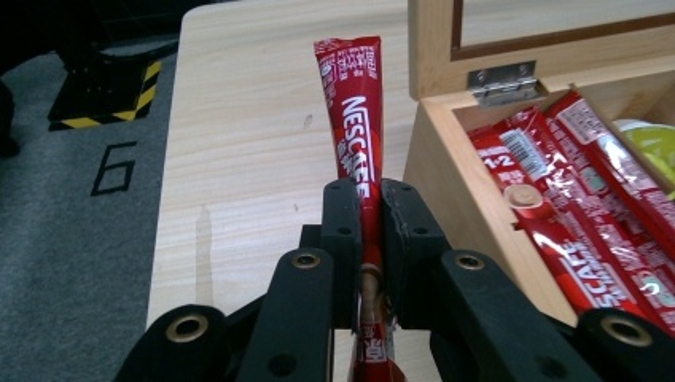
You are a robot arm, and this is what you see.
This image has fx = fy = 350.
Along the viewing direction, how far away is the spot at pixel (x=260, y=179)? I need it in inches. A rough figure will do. Looks like 10 in.
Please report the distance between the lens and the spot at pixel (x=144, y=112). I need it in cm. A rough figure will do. Close to 118 cm.
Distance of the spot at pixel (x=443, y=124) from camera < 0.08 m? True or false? false
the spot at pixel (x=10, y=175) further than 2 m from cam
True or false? false
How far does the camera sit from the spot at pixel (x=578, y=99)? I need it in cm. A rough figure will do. Maybe 17 cm.
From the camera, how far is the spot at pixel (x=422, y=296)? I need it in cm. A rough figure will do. 8 cm or so.
